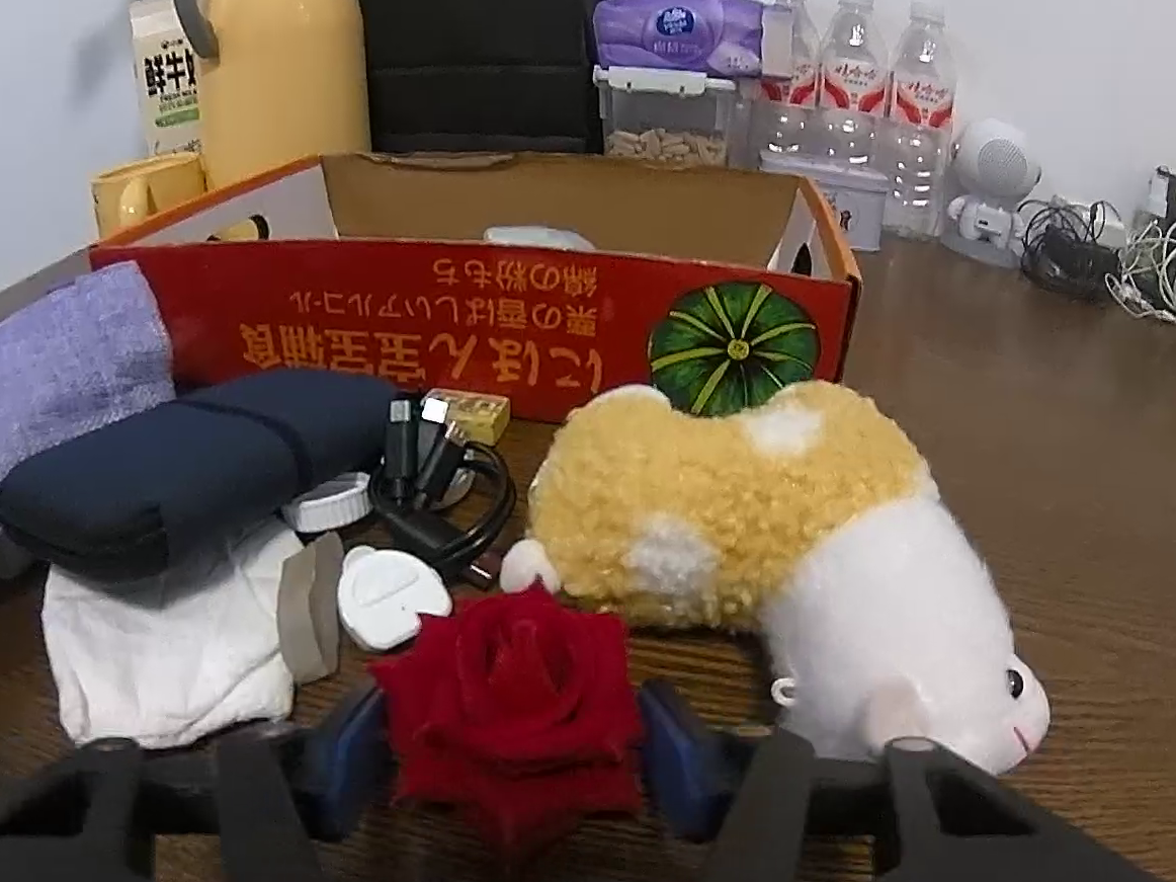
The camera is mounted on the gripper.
2.3 inches wide hole, the red rose pass or not
Answer yes or no.
Answer:
Yes.
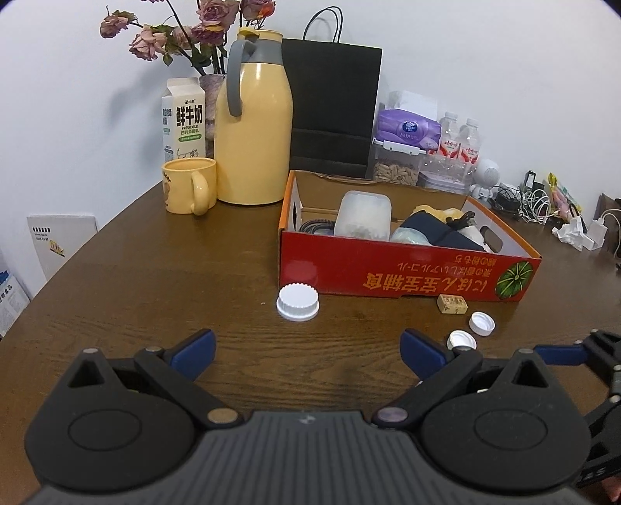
2.7 inches wide hole, the white cap @ (298, 300) pass or not
Answer yes or no.
Answer:
Yes.
